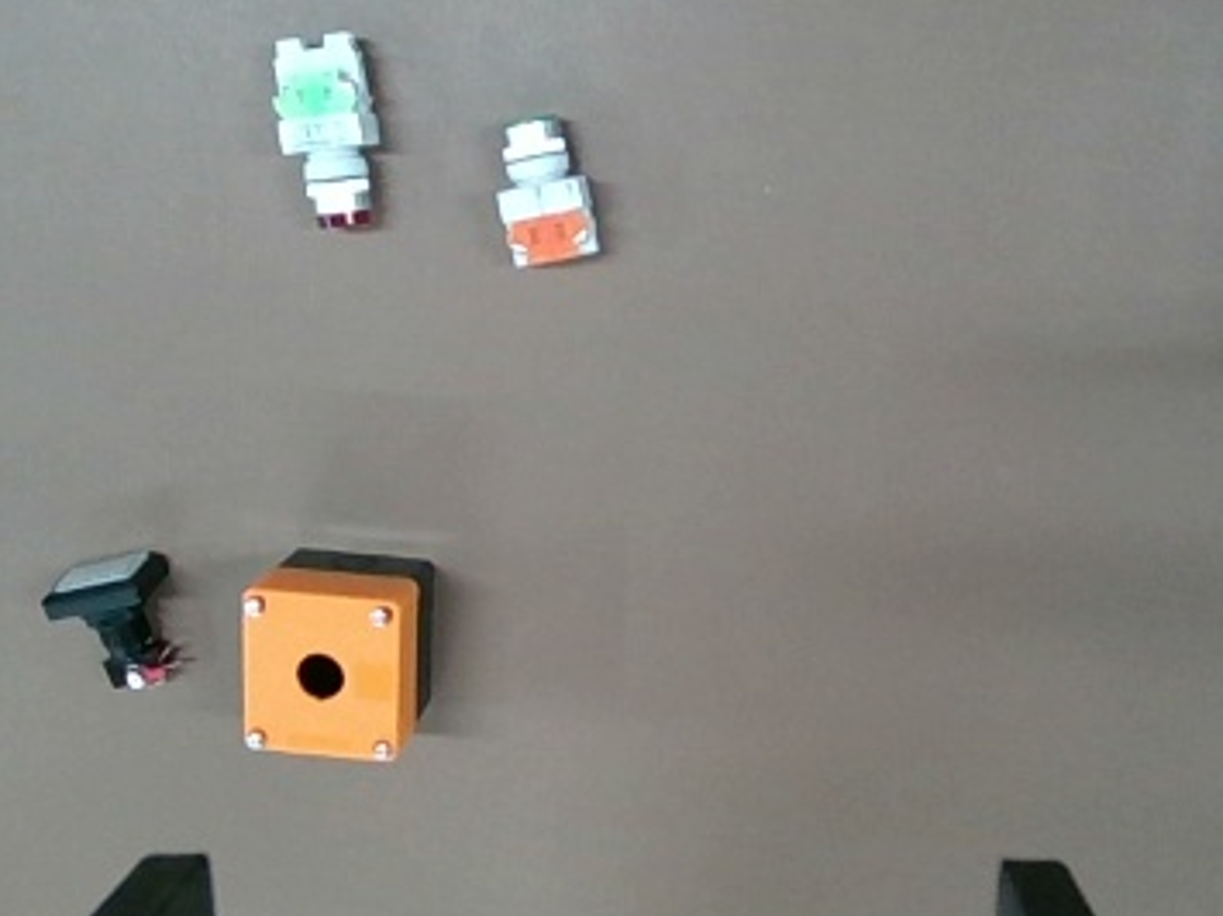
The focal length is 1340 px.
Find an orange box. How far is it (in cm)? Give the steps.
Pixel: (339, 625)
Edge pixels: (247, 652), (430, 659)
Size in pixels = √((430 − 247)² + (659 − 652)²) = 183 px
Real size ≈ 8.2 cm
Depth = focal length × real size / size in pixels = 1340 × 8.2 / 183 = 60.0 cm
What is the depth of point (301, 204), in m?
0.62
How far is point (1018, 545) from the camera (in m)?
0.63
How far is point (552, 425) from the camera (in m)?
0.63
